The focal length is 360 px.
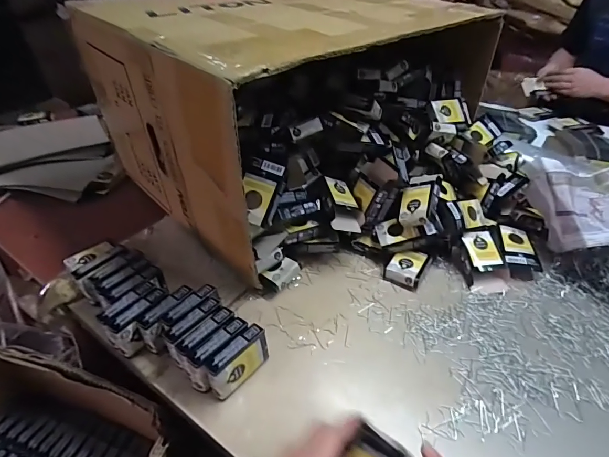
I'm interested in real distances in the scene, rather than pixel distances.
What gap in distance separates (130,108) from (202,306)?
0.333 m

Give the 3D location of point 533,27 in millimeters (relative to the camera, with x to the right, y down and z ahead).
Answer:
(1144, -1003, 1736)

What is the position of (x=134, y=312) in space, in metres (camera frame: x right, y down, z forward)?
(-0.203, 0.101, 0.450)

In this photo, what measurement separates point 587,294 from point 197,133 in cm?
58.9

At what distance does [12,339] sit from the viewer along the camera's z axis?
760 millimetres

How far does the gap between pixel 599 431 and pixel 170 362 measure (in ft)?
1.614

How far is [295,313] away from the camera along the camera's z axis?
511 millimetres

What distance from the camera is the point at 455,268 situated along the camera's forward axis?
0.567 meters

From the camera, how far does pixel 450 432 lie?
378mm

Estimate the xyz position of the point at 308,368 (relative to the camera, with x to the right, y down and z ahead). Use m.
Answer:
(0.006, 0.172, 0.447)

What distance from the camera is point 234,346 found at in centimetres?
40.8

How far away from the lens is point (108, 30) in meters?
0.487

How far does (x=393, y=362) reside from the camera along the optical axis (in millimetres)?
448

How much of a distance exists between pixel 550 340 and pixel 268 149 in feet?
1.508

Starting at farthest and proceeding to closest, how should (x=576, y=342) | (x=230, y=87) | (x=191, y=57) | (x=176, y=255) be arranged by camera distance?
(x=176, y=255) > (x=576, y=342) > (x=191, y=57) > (x=230, y=87)

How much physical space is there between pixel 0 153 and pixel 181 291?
66.9 cm

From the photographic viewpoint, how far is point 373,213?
56.2 cm

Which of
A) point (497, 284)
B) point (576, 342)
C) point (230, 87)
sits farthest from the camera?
point (497, 284)

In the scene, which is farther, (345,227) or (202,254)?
(202,254)

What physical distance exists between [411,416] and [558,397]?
6.84 inches

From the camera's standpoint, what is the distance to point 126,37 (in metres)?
0.454

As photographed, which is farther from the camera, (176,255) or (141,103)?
(176,255)
